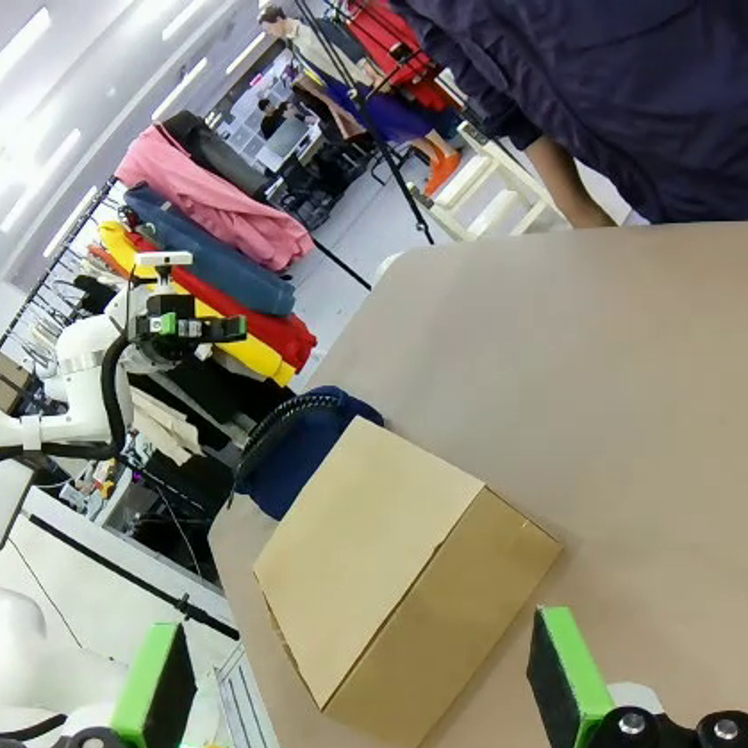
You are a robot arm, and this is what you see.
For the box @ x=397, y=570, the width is 18 cm.
